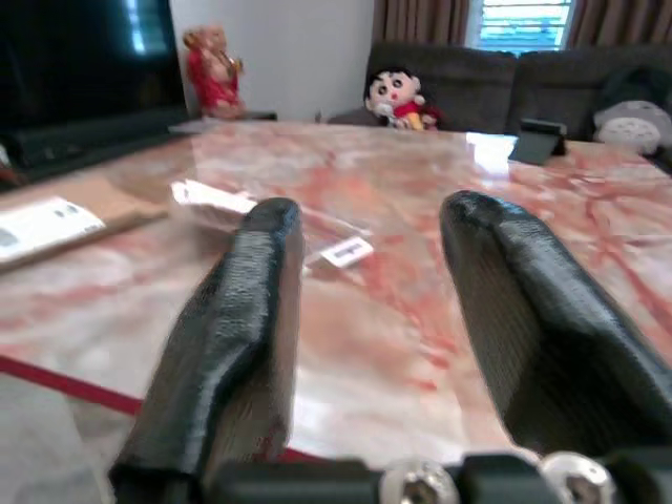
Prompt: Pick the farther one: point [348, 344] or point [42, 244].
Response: point [42, 244]

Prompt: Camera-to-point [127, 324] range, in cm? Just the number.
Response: 31.5

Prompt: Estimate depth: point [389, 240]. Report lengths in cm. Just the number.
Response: 44.1

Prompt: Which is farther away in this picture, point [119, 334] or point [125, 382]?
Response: point [119, 334]

